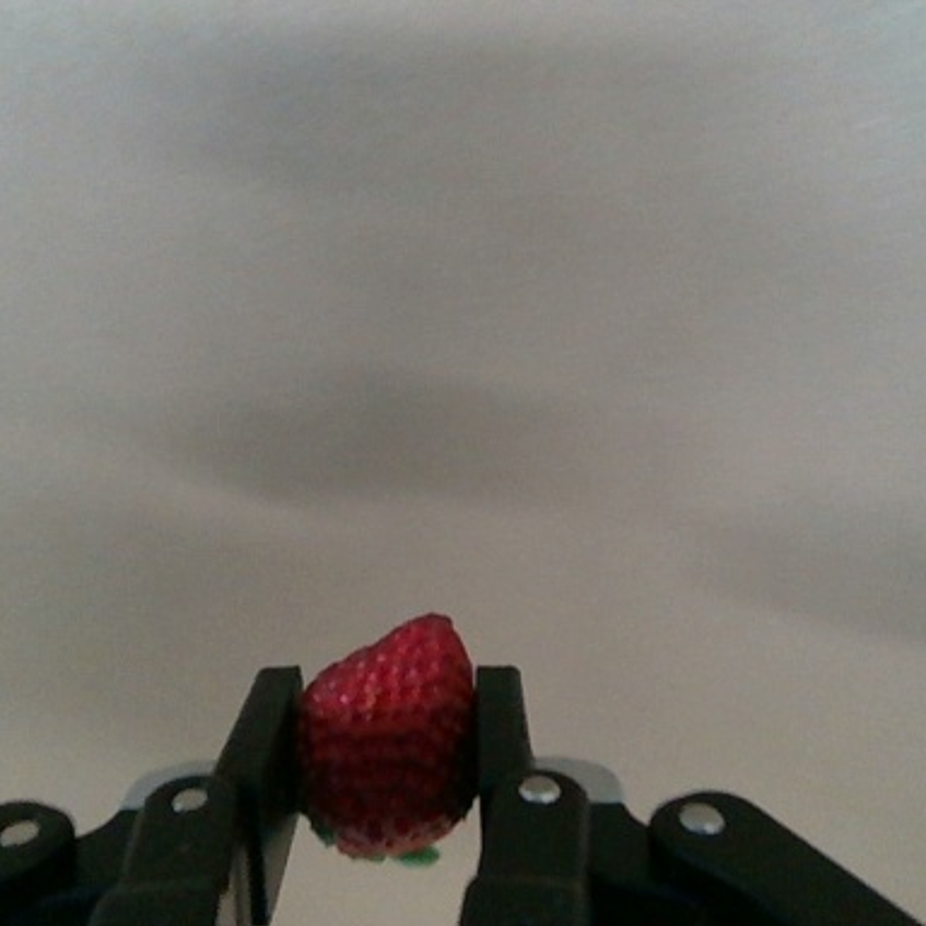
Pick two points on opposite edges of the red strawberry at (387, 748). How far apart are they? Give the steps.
Physical size ≈ 3.2 cm
Edges: (387, 635), (387, 854)
Apparent size = 854 − 635 = 219 px
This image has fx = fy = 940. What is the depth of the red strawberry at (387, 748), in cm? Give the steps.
Depth = focal length × physical size ÷ apparent size = 940 × 3.2 ÷ 219 = 13.7 cm
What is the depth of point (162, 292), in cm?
27.4
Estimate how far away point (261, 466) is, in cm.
28.4
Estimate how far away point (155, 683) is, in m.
0.325
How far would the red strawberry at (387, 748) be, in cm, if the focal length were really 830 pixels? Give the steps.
Depth = focal length × physical size ÷ apparent size = 830 × 3.2 ÷ 219 = 12.1 cm
